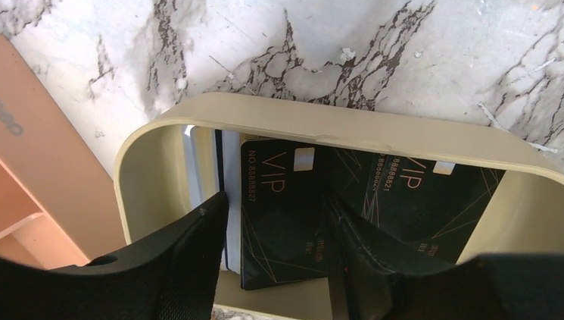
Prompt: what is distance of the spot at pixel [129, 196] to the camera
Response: 14.6 cm

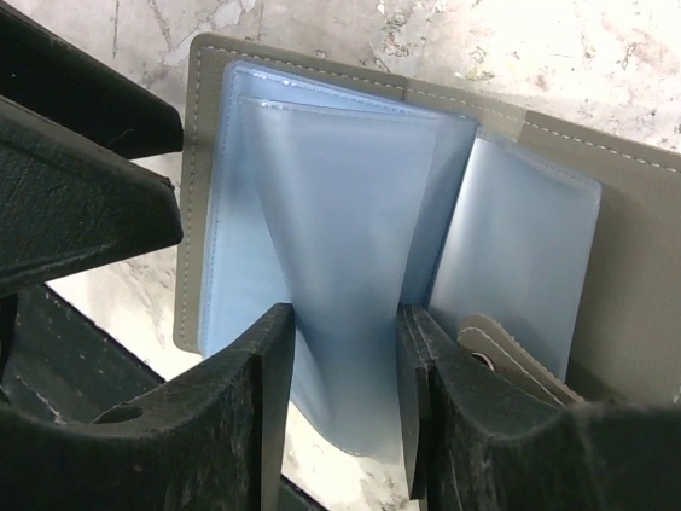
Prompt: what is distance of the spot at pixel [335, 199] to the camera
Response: 13.4 cm

